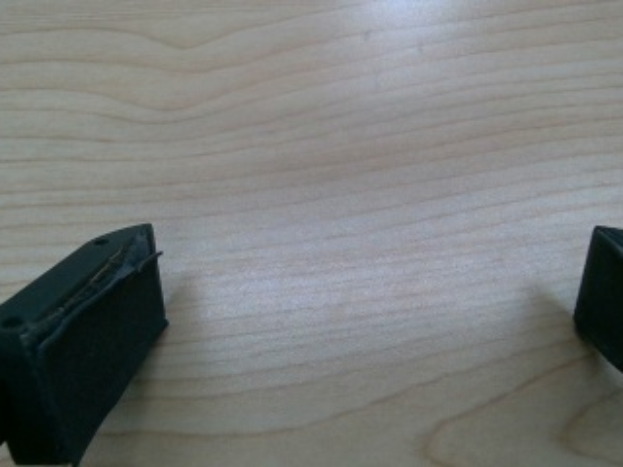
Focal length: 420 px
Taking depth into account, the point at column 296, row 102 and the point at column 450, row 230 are 6.1 centimeters apart.
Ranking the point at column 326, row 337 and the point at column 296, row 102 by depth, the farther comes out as the point at column 296, row 102.
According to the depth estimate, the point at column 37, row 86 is 13.9 centimeters from the camera.
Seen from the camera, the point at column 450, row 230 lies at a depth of 11.2 centimeters.
